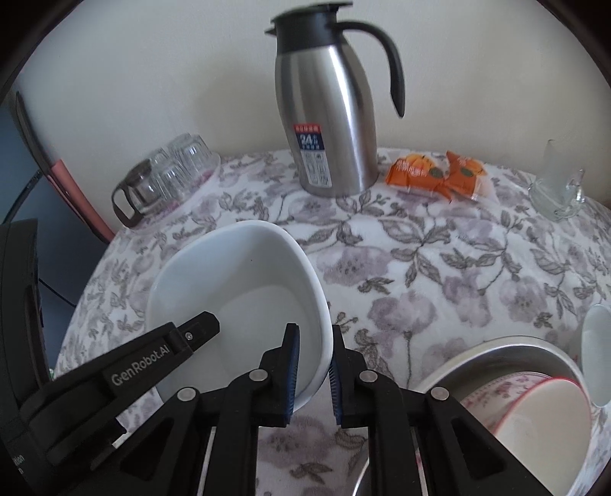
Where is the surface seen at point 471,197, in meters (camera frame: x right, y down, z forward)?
(0.221, -0.098, 0.255)

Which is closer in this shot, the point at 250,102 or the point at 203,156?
the point at 250,102

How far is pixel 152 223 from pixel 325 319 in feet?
1.496

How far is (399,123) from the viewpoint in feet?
1.169

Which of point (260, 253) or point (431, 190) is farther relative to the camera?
point (431, 190)

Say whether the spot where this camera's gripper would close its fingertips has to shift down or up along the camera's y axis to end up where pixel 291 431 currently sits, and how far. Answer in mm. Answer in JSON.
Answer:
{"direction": "down", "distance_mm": 108}

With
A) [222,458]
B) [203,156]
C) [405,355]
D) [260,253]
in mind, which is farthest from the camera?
[203,156]

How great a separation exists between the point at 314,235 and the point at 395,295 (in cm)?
12.4

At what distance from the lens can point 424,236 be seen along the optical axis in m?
0.252

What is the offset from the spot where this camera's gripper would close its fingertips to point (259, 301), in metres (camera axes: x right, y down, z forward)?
(-0.039, -0.012, 0.043)

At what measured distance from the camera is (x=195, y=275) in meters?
0.149

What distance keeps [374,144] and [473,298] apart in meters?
0.239

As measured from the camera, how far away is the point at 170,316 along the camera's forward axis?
138 millimetres

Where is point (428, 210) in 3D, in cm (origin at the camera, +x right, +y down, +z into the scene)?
(15.7, -7.8, 27.6)

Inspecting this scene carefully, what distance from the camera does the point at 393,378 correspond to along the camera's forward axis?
18.2 cm

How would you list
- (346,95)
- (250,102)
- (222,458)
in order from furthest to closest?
(250,102)
(346,95)
(222,458)

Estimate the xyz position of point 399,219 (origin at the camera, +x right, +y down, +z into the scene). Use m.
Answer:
(0.112, -0.062, 0.272)

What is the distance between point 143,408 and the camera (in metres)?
0.200

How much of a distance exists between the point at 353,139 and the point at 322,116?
50 mm

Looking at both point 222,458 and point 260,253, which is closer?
point 222,458

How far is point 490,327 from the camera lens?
0.180 meters

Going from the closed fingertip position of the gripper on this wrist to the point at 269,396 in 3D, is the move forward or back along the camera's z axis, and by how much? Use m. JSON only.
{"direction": "back", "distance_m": 0.060}

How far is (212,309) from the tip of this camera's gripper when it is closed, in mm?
83

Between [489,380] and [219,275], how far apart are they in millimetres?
207

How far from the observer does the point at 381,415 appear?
5.6 centimetres

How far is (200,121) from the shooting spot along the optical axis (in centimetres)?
43.9

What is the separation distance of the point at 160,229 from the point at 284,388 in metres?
0.448
